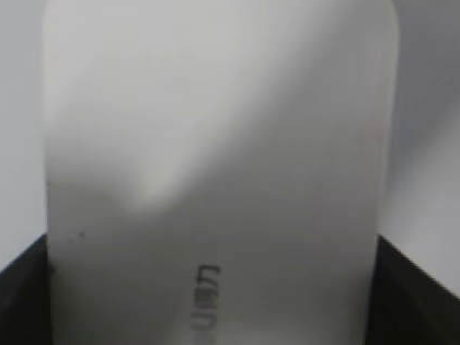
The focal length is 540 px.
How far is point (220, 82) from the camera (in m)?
0.090
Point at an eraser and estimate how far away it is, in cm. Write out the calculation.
Position in the image: (219, 184)
Opposite edges: (47, 190), (381, 190)
Apparent size = 381 − 47 = 334 px
Physical size ≈ 5.9 cm
Depth = focal length × physical size ÷ apparent size = 540 × 5.9 ÷ 334 = 9.5 cm
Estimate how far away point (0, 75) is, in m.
0.204
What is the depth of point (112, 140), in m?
0.093
